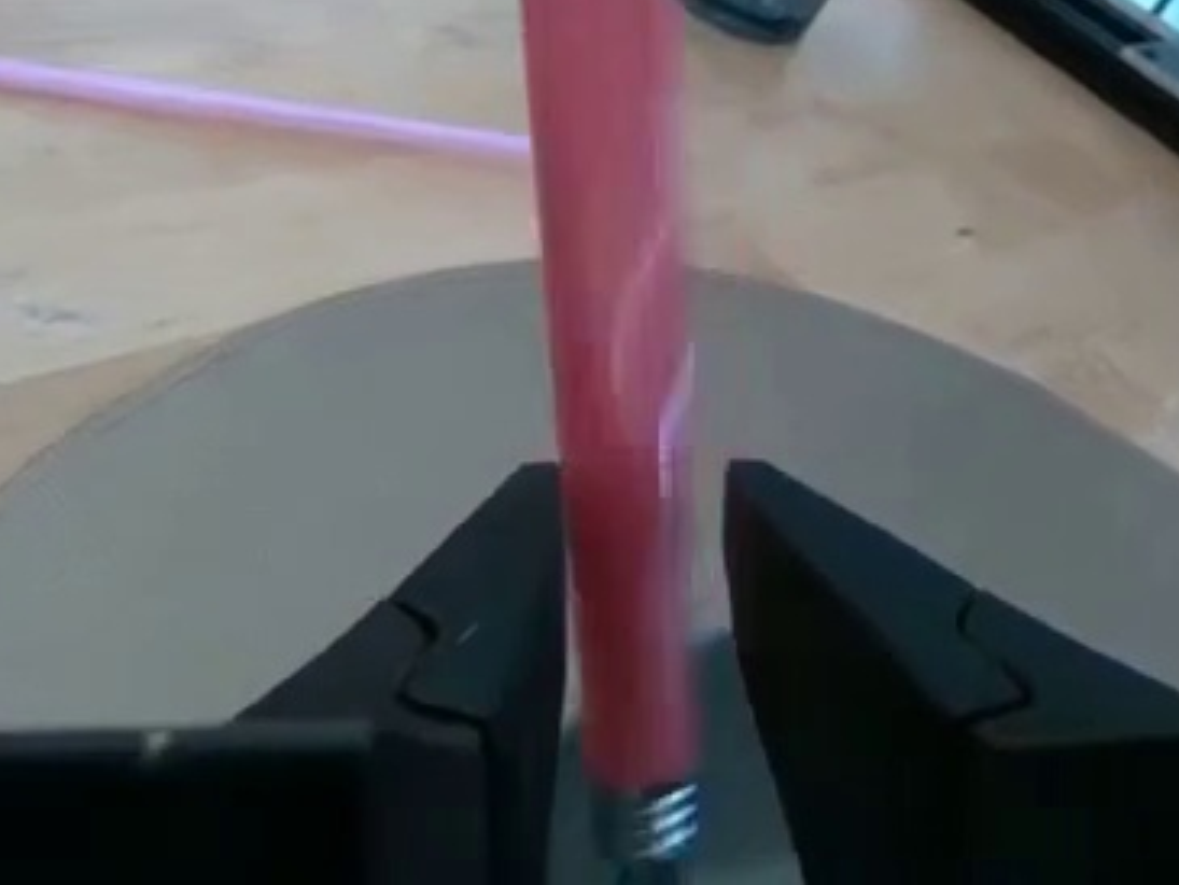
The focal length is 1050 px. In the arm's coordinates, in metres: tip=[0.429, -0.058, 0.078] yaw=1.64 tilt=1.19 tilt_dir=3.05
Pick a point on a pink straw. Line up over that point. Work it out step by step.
Pink straw: at (176, 98)
Where the gripper would land: (636, 498)
Error right in the image ≈ -0.077 m
Error up in the image ≈ 0.176 m
Image right, in the arm's axes = (cos(yaw), sin(yaw)) = (cos(1.64), sin(1.64)) = (-0.069, 0.998)
Image up, in the arm's axes = (-sin(yaw), cos(yaw)) = (-0.998, -0.069)
Move = error right × image right + error up × image up = -0.077 × (-0.069, 0.998) + 0.176 × (-0.998, -0.069) = (-0.170, -0.089) m
Target = tip + move = (0.429, -0.058) + (-0.170, -0.089) = (0.259, -0.147) m
Length of the move = √((-0.170)² + (-0.089)²) = 0.192 m
Lined up already (within 0.02 m)? 0.192 ≥ 0.02, so no
